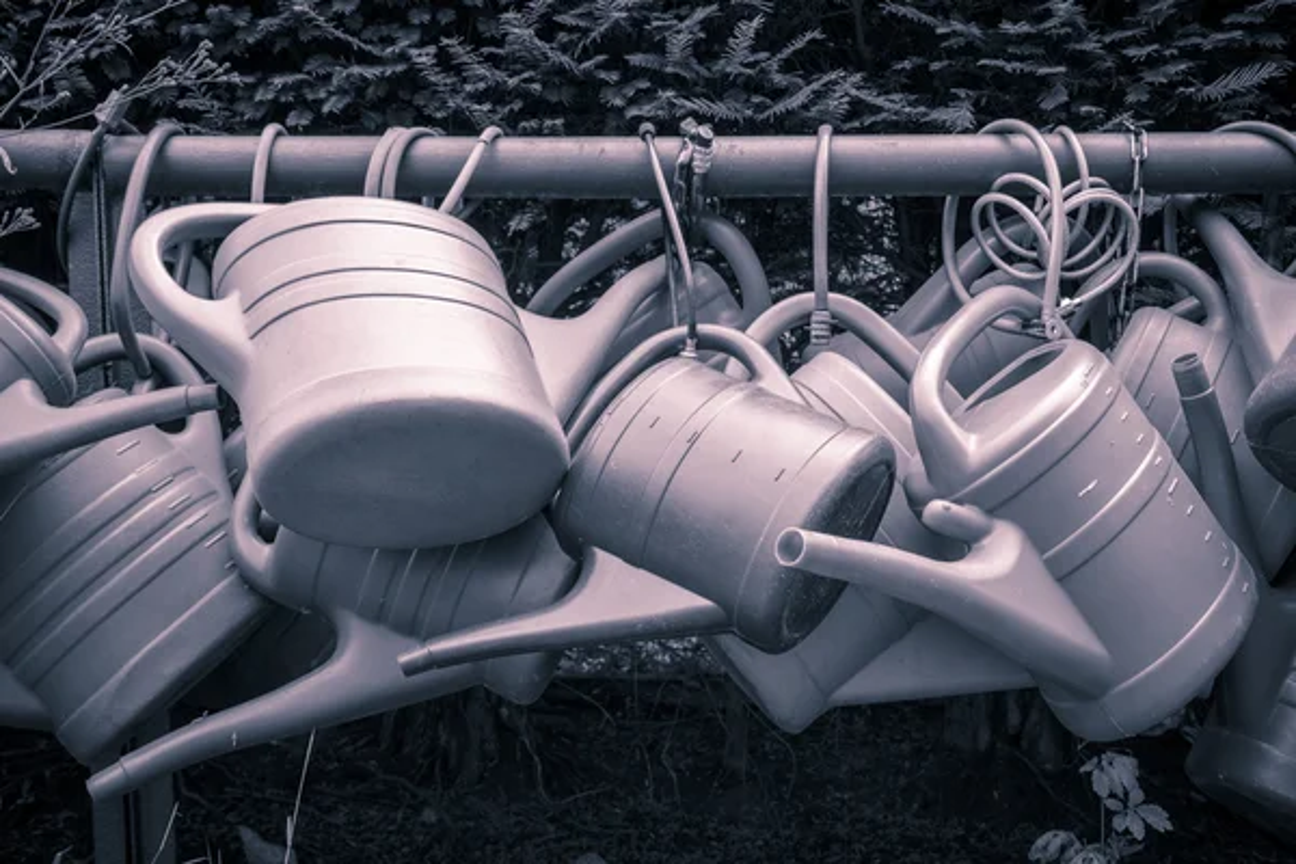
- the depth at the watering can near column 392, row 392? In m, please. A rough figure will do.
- 1.71 metres
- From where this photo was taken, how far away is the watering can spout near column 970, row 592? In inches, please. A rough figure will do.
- 69 inches
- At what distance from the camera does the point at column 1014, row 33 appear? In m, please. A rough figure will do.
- 2.38 metres
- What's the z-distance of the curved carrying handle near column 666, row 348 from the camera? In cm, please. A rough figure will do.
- 196 centimetres
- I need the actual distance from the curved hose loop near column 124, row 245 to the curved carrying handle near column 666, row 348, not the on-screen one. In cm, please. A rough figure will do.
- 51 centimetres
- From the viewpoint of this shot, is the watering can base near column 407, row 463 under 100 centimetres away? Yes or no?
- no
